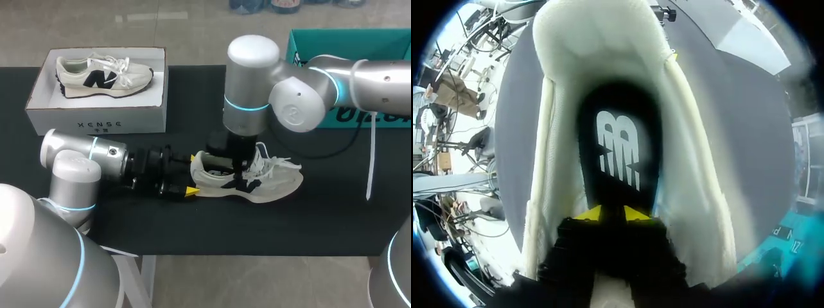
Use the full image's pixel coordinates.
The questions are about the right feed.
(1) depth check: pixel 497,158 beyond pixel 717,170?
Solution: yes
(2) I'd like the distance from the camera to pixel 504,165. I need it in millimeters. Roughly is fine. Leave out the unit.
Solution: 144
(3) How far away from the viewer does pixel 517,198 sit (millimeters)? Roughly is fine. Leave out the unit.
Solution: 141
(4) What's the depth to pixel 532,70 (millimeters)? Roughly is fine. Leave out the unit.
Solution: 144
(5) Pixel 507,191 to pixel 497,158, how far (millimeters)? Roughly is fine. Leave out the unit.
Solution: 51
(6) Going by depth from the camera, is pixel 507,191 the nearer one relative to pixel 709,139?
Solution: no
